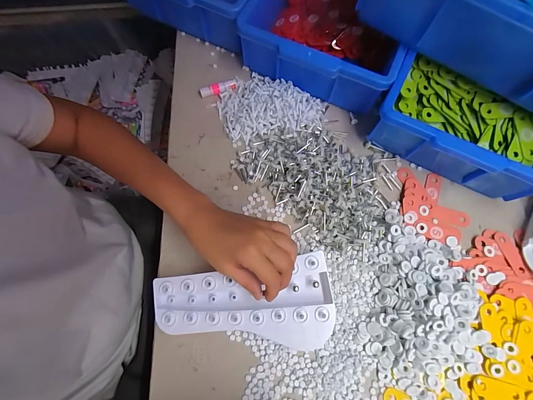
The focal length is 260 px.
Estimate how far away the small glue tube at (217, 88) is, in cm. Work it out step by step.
Edge pixels: (198, 92), (236, 85)
Actual size ≈ 6.8 cm
Size in pixels = √((236 - 198)² + (92 - 85)²) = 39 px
Depth = focal length × actual size / size in pixels = 260 × 6.8 / 39 = 45.3 cm
